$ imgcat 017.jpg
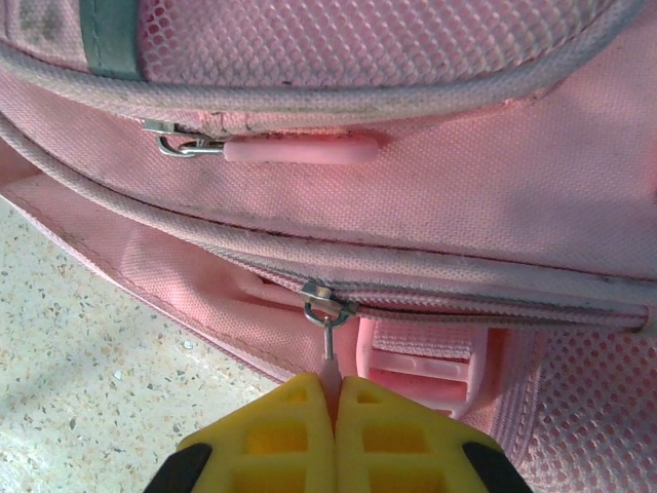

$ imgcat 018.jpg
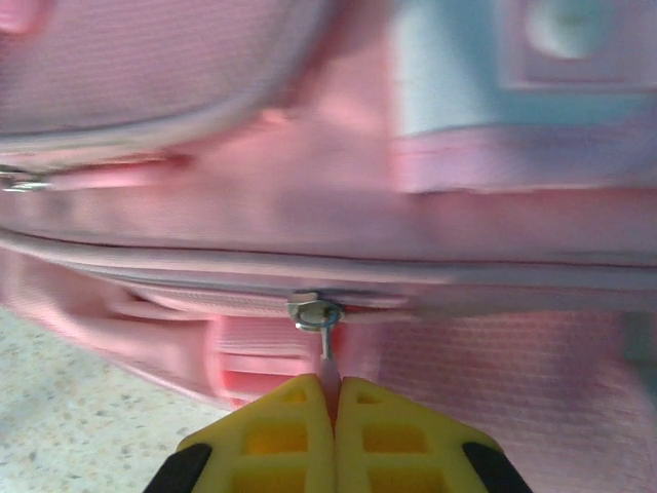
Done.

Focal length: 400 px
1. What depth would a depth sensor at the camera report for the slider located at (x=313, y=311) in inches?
About 3.9in.
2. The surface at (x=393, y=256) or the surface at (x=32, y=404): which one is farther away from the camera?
The surface at (x=32, y=404).
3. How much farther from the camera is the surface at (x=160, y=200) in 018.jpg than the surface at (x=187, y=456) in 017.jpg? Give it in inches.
1.8in.
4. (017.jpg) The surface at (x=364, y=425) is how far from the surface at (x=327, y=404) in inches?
About 0.5in.
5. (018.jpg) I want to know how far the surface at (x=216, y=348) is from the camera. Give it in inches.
About 4.7in.
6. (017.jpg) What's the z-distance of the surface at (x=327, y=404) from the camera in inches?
About 3.1in.
